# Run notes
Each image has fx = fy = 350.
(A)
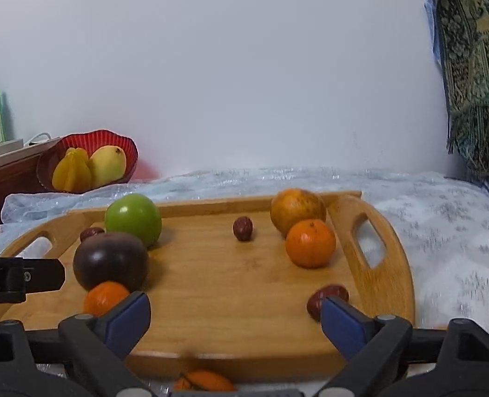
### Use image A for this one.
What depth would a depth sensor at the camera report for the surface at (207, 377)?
Roughly 164 millimeters.

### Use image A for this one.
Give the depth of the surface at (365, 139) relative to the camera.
Roughly 745 millimeters.

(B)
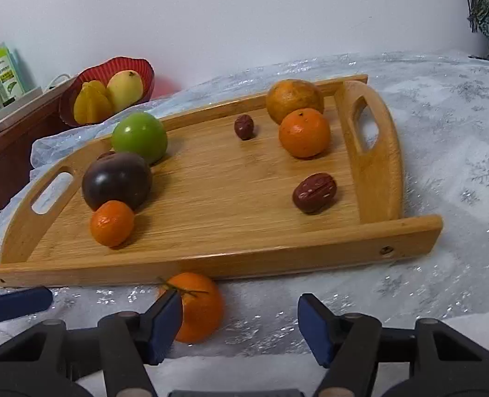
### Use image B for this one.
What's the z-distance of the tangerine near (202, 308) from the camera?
Roughly 177 millimeters.

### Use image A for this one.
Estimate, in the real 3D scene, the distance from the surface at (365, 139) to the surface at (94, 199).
Roughly 579 millimeters.

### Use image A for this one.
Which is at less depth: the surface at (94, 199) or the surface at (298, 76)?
The surface at (94, 199).

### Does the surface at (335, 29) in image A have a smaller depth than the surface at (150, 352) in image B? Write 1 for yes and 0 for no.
0

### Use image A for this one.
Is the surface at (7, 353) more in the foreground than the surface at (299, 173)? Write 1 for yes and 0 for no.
1

